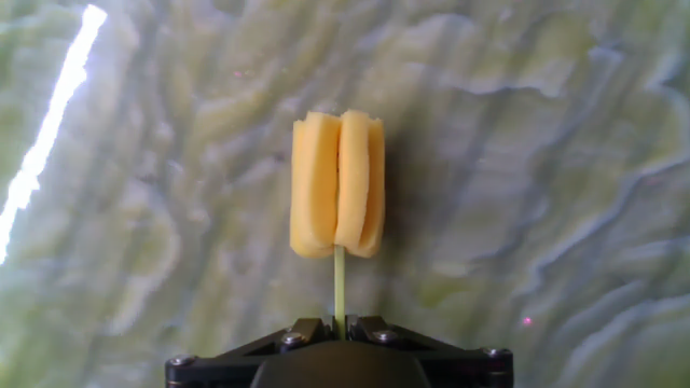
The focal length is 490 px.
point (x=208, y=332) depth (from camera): 239 mm
